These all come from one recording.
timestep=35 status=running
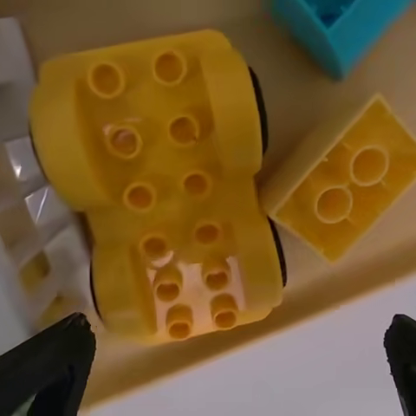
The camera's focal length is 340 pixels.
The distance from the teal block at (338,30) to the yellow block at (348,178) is 4.3 cm.
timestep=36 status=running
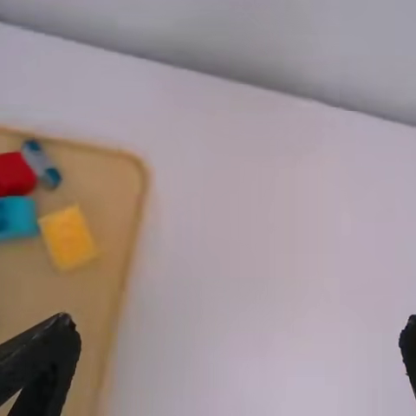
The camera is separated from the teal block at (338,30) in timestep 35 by 9.2 cm.
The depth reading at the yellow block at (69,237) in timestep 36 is 27.8 cm.
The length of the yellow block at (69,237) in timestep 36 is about 5.2 cm.
